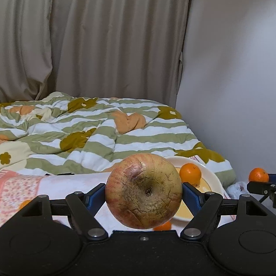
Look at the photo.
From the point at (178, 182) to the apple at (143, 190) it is 31 mm.
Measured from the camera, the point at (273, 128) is 558 mm away.
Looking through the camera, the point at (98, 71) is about 1287 mm away.
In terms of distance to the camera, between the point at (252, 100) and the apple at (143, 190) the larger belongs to the point at (252, 100).
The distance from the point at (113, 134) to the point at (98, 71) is 746 mm.
